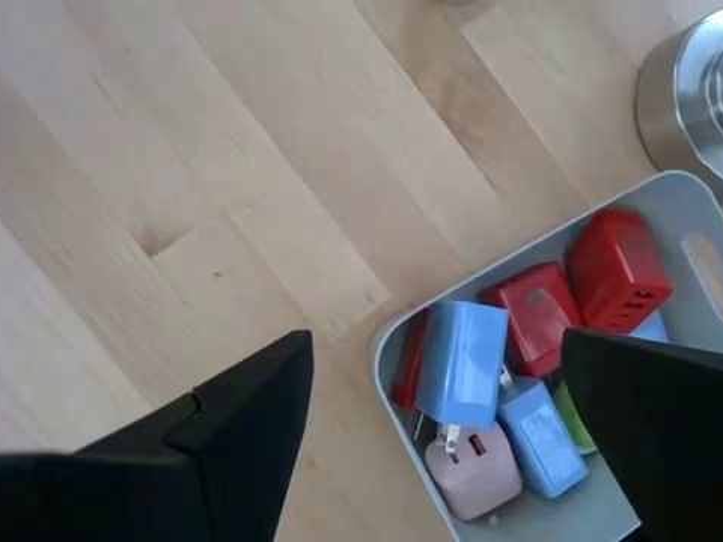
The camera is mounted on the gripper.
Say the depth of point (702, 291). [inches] 10.3
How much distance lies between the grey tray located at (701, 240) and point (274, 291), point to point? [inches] 9.3
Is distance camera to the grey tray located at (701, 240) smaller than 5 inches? no
